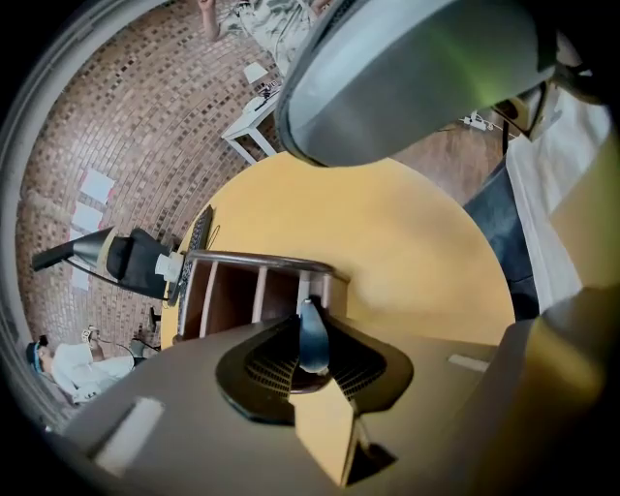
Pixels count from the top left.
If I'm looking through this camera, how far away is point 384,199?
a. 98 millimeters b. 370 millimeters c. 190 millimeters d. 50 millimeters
c. 190 millimeters
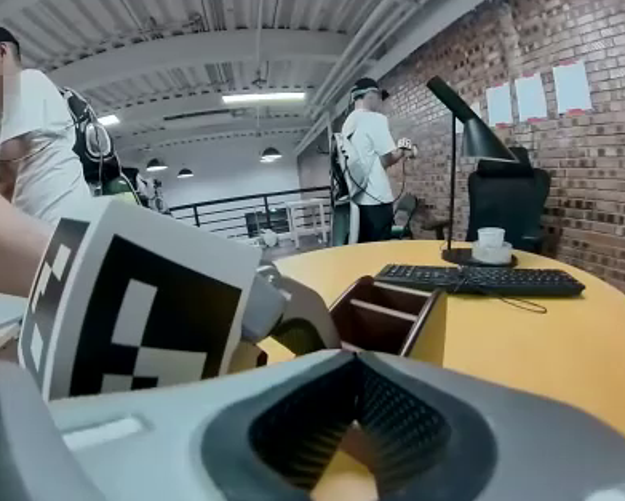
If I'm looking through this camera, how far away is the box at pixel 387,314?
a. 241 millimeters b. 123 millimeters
a. 241 millimeters
